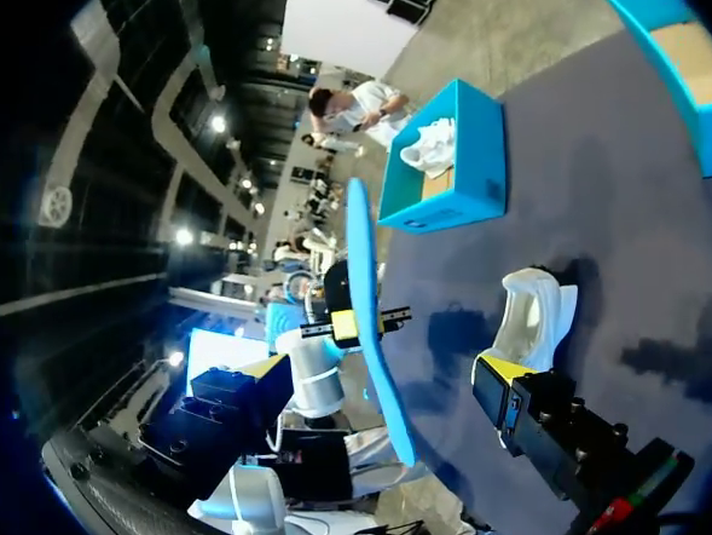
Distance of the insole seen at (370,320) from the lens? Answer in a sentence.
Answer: The distance from the camera to the insole seen at (370,320) is 0.6 ft.
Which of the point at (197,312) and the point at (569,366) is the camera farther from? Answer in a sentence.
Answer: Measured from the camera, the farther of the point at (197,312) and the point at (569,366) is the point at (197,312).
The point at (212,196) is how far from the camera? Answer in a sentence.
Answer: The point at (212,196) is at a depth of 20.7 ft.
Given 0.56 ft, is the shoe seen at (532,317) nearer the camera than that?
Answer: no
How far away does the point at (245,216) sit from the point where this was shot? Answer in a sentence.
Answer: From the look of it, the point at (245,216) is 22.9 ft from the camera.
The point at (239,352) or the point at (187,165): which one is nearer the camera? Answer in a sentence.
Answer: Weighing the point at (239,352) against the point at (187,165) for camera distance, the nearer is the point at (239,352).
